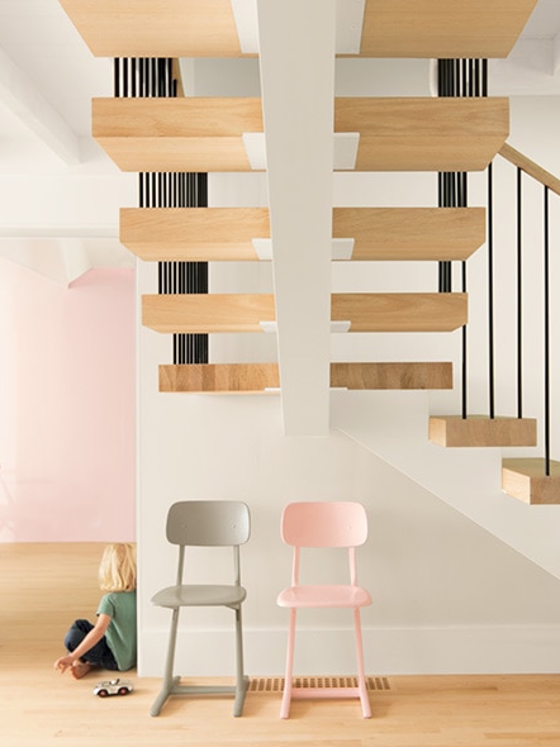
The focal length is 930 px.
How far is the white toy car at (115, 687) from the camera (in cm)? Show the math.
Endpoints: (92, 689), (132, 686)
Real size ≈ 19.1 cm
Size in the image = sqrt((132 - 92)^2 + (689 - 686)^2) = 40 px
Distance = focal length * real size / size in the image = 930 * 19.1 / 40 = 444.1 cm
